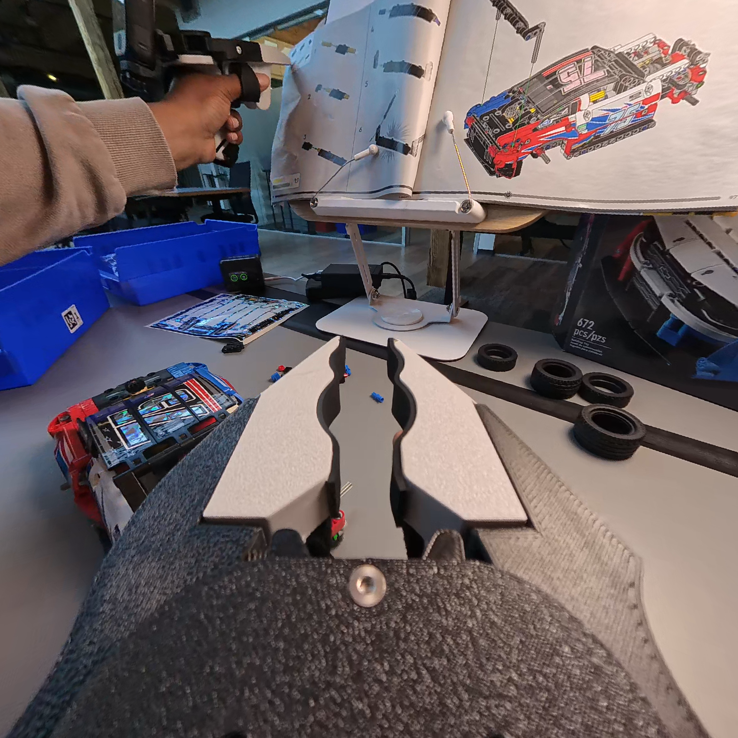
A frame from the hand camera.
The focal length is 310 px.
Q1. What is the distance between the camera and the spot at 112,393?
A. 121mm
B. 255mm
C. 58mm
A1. B

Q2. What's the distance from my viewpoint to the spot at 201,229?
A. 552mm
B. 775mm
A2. B

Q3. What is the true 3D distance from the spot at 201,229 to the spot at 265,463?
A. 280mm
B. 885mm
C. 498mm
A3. B

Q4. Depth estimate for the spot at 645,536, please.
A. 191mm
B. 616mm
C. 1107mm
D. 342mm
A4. A

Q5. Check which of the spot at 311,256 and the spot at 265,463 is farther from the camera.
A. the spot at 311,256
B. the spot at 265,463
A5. A

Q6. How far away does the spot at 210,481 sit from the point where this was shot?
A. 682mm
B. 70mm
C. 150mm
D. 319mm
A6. B

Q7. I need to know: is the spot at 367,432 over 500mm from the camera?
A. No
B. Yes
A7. A

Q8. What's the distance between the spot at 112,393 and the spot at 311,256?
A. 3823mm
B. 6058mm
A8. A

